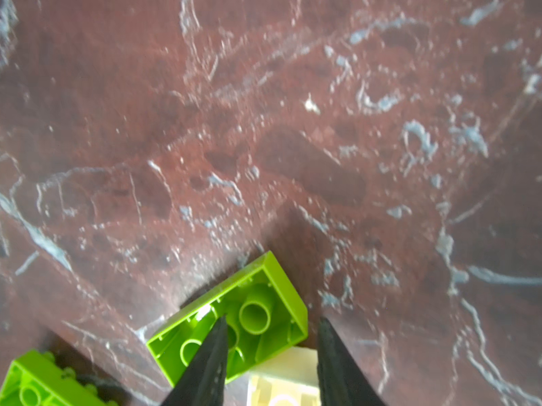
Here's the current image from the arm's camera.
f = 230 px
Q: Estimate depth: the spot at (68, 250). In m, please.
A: 0.130
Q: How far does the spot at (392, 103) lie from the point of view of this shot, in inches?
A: 3.9
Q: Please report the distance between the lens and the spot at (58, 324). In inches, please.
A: 5.4
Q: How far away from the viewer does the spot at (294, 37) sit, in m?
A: 0.102
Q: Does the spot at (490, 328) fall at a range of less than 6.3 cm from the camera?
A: nope
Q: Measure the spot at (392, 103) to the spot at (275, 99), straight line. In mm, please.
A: 52
